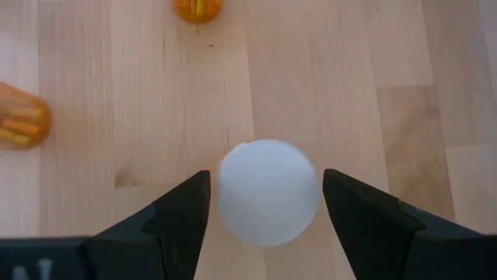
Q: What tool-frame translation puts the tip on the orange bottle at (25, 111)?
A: 14.4 centimeters to the left, 2.0 centimeters up and 5.1 centimeters forward from the fingertips.
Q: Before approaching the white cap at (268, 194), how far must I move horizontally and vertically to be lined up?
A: 0.1 centimeters to the left and 0.4 centimeters down.
